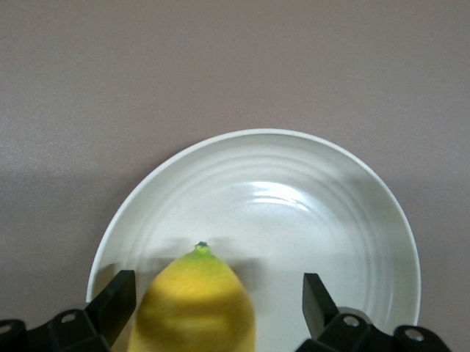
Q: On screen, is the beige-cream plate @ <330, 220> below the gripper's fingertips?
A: No
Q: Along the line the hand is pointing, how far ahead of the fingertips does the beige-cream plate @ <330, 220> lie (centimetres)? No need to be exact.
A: Roughly 2 centimetres
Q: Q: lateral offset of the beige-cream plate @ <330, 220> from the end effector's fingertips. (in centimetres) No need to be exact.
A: 7 centimetres right
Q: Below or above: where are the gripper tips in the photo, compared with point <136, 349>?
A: Above
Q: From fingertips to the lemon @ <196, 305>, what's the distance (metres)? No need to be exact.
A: Roughly 0.04 metres
